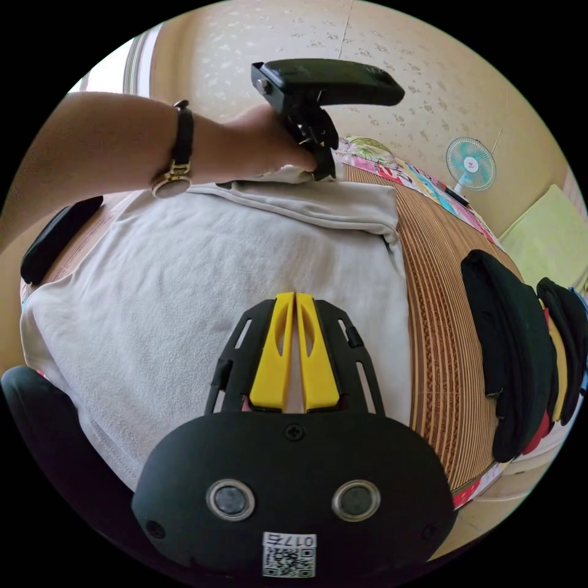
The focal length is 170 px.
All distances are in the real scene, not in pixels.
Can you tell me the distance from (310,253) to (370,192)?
0.695ft

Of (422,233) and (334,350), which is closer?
(334,350)

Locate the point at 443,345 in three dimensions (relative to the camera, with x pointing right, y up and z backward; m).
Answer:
(0.206, -0.063, -0.174)

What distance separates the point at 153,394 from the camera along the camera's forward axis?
10.0 cm

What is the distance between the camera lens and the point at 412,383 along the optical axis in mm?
150

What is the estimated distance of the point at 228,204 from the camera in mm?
240

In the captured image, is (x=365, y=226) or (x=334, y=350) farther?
(x=365, y=226)

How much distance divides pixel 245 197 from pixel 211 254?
12.3cm

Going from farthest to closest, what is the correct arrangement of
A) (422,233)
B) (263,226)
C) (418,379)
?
(422,233)
(263,226)
(418,379)

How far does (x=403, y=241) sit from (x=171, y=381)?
407 mm

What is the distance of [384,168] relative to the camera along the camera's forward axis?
655 mm

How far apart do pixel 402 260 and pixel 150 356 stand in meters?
0.329

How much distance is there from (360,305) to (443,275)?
0.766 ft

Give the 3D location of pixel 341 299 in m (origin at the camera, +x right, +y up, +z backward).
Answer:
(0.056, 0.000, -0.188)

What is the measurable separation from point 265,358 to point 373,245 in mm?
246

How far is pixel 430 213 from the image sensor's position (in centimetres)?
41.8

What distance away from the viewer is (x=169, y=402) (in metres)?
0.101

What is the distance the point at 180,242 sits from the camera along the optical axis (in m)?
0.188

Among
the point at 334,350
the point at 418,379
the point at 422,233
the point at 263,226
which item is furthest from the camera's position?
the point at 422,233

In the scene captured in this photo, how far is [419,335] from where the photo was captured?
182 mm

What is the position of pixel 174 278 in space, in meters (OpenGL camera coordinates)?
(-0.127, 0.022, -0.160)

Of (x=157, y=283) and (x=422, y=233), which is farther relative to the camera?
(x=422, y=233)

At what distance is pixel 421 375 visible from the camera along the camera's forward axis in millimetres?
154
